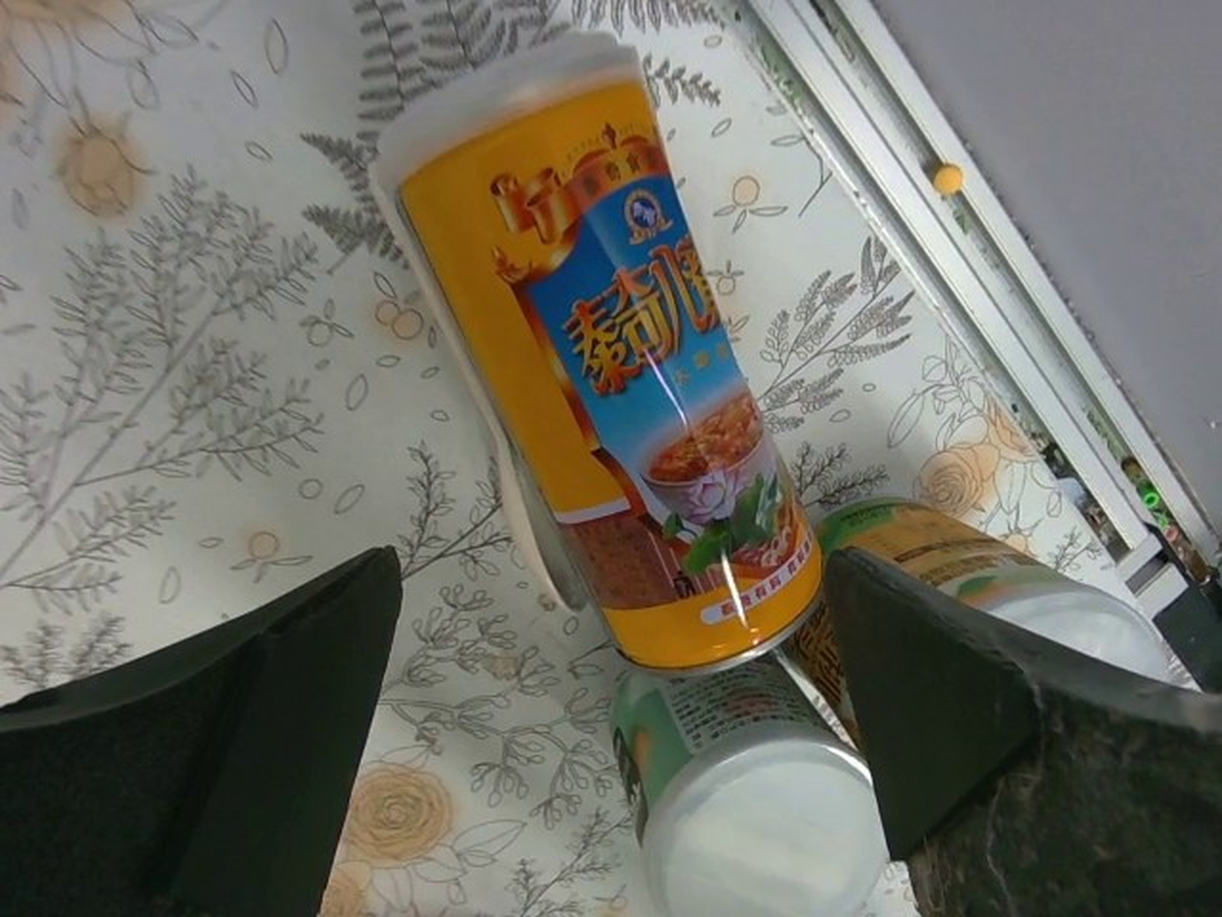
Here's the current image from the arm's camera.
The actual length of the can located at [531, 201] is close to 6 inches.
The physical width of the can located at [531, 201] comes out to 2 inches.
